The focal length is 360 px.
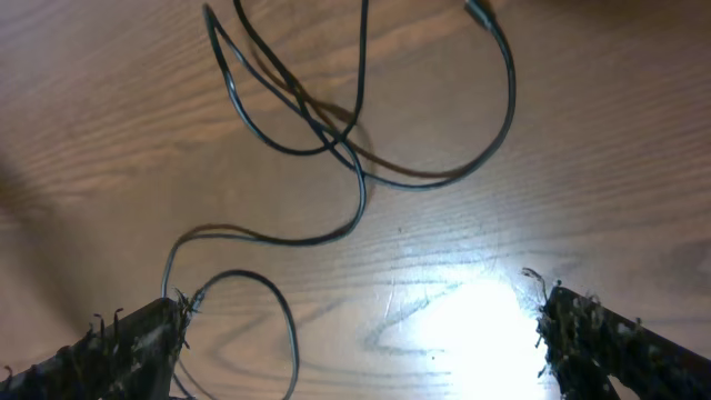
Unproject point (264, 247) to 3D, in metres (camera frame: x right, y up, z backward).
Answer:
(-0.084, -0.047, -0.346)

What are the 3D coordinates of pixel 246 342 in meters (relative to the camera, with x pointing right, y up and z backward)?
(-0.112, -0.153, -0.380)

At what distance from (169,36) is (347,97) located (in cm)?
19.0

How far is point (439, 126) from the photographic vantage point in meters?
0.268

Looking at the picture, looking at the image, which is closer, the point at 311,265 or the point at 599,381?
the point at 599,381

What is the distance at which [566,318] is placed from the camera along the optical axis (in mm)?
84

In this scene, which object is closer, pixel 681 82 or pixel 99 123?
pixel 681 82

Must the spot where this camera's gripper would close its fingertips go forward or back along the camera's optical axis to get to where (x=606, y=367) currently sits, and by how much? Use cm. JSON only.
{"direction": "back", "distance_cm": 2.4}

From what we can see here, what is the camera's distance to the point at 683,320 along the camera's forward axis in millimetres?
237

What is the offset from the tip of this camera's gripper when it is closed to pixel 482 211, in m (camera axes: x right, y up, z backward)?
(0.098, 0.025, -0.174)

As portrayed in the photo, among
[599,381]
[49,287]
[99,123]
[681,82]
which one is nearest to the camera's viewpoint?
[599,381]

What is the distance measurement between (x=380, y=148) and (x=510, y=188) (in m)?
0.101

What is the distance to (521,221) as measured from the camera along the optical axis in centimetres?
26.1

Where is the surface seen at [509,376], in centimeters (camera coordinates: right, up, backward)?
(12.6, -14.2, -28.6)

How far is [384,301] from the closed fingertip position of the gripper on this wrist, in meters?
0.226

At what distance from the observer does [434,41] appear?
10.12 inches

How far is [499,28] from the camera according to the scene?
0.787ft

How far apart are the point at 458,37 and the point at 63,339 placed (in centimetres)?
62.3

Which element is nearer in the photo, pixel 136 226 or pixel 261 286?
pixel 261 286

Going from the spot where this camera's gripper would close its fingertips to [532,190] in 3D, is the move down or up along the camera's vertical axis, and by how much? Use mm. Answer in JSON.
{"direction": "up", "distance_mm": 40}

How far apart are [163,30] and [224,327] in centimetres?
30.4

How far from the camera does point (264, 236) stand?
344 mm

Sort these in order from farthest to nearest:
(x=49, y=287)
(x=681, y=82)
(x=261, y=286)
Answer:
(x=49, y=287), (x=261, y=286), (x=681, y=82)

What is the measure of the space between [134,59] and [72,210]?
0.215m

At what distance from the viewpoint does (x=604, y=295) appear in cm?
25.0

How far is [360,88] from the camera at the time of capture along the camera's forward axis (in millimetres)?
282

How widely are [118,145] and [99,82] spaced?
0.222ft
